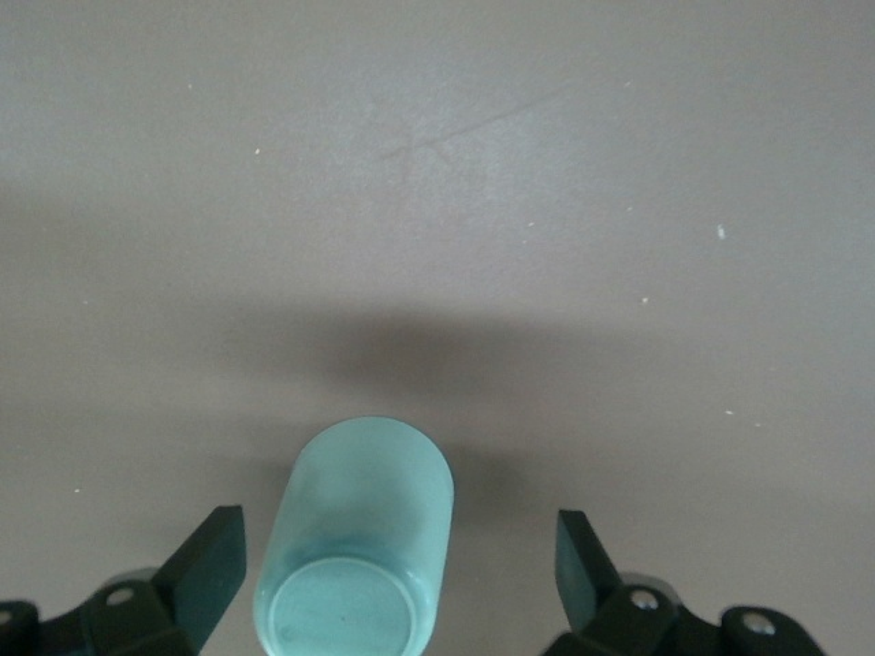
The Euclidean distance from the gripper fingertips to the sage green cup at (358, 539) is 18 mm.
